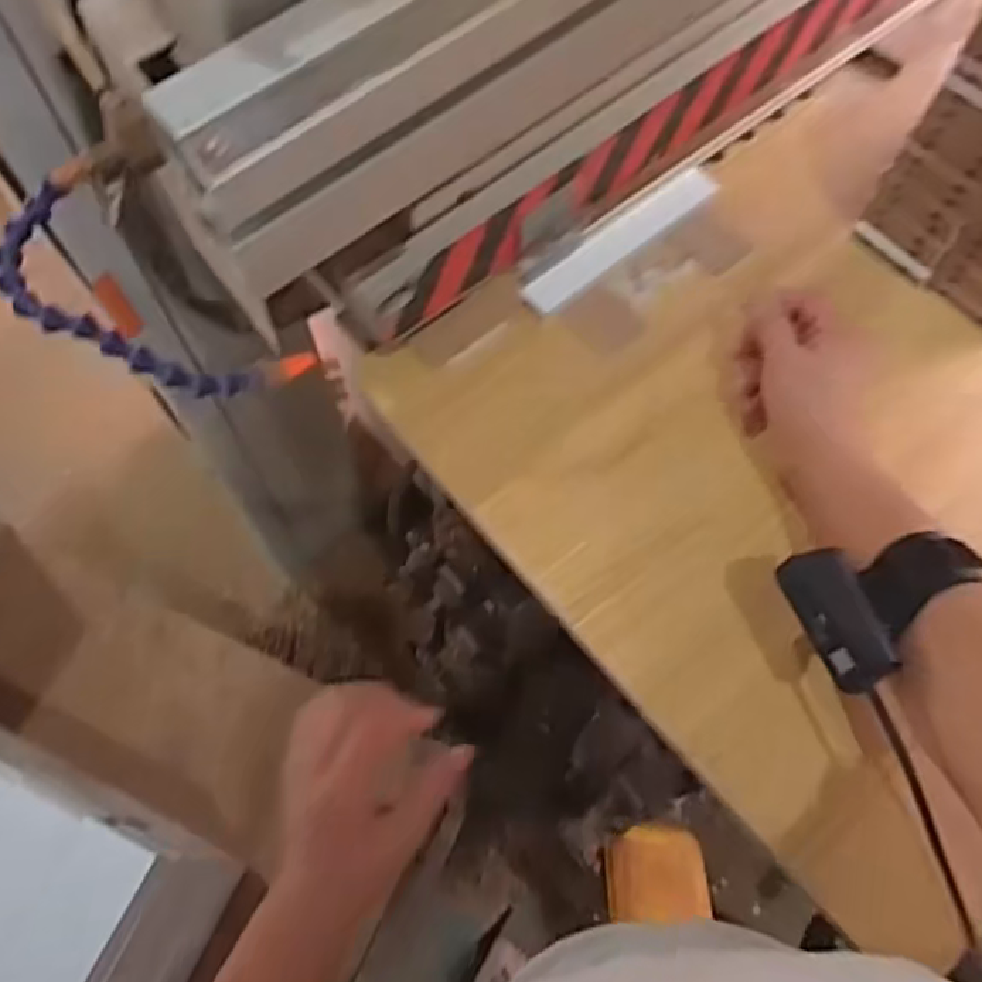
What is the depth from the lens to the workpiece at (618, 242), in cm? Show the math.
Opposite edges: (528, 303), (708, 174)
Real size across the view ~ 15.8 cm
Size in pixels = sqrt((708 - 528)**2 + (303 - 174)**2) = 221 px
Focal length ~ 900 px
Depth = focal length * real size / size in pixels = 900 * 15.8 / 221 = 64.3 cm
